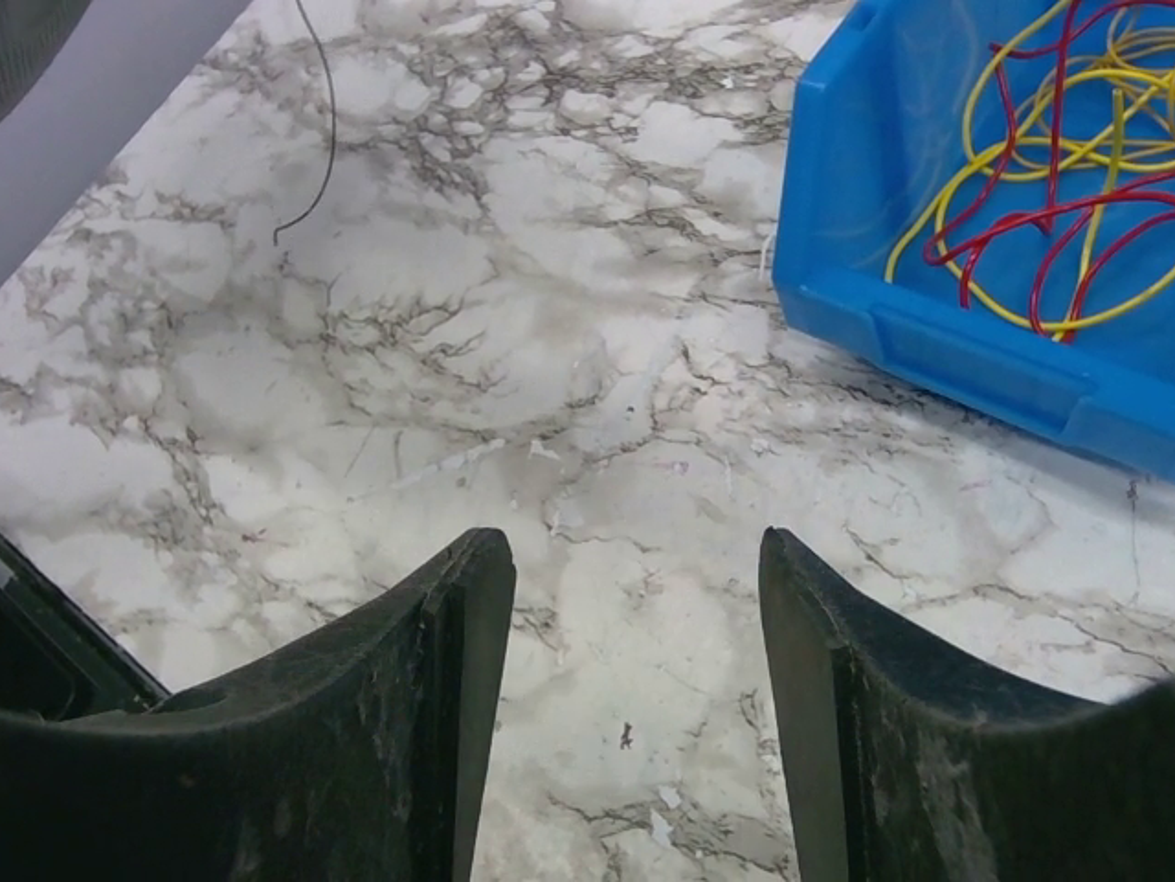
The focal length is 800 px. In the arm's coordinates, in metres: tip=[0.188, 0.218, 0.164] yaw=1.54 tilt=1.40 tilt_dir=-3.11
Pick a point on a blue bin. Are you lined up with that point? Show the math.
Blue bin: pixel (1100, 395)
Spot straight below the gripper: (787, 706)
Error right in the image ≈ 0.109 m
Error up in the image ≈ 0.070 m
Image right, in the arm's axes = (cos(yaw), sin(yaw)) = (cos(1.54), sin(1.54)) = (0.031, 1.000)
Image up, in the arm's axes = (-sin(yaw), cos(yaw)) = (-1.000, 0.031)
Move = error right × image right + error up × image up = 0.109 × (0.031, 1.000) + 0.070 × (-1.000, 0.031) = (-0.067, 0.111) m
Goal = tip + move = (0.188, 0.218) + (-0.067, 0.111) = (0.121, 0.329) m
Distance to move = √((-0.067)² + 0.111²) = 0.130 m
Lined up (within 0.02 m)? 0.130 ≥ 0.02, so no
